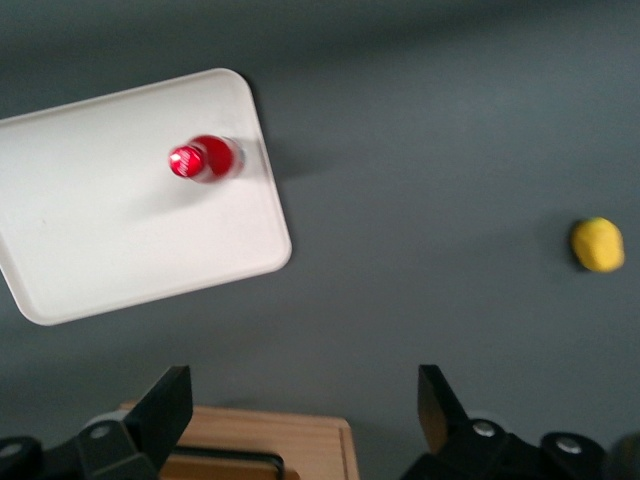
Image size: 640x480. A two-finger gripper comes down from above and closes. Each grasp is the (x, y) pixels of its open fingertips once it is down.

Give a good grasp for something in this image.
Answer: [[164, 132], [233, 183]]

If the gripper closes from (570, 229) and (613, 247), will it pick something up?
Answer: Yes

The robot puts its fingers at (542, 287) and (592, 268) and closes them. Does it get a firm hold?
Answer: No

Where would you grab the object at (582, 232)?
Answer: [[586, 271], [596, 212]]

